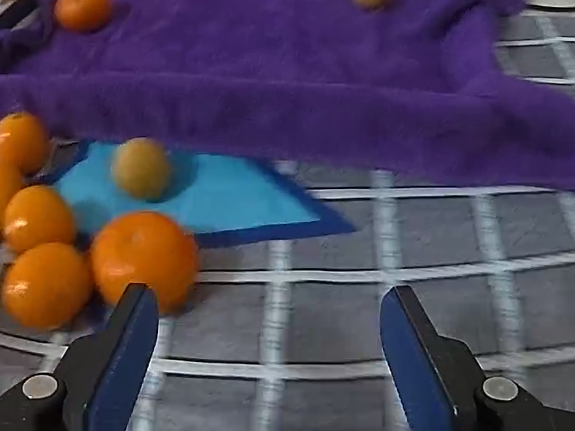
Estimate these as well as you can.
<question>Would a 6.3 cm gap between the fingers be too small for the tan round fruit at column 139, row 164? (yes/no)</question>
<answer>No</answer>
<question>So in this shot, is the tan round fruit at column 139, row 164 right or left of the purple towel at column 234, row 45?</question>
<answer>Left</answer>
<question>With respect to the image's vertical axis, is the tan round fruit at column 139, row 164 displaced down or up from the purple towel at column 234, row 45?</question>
<answer>Down</answer>
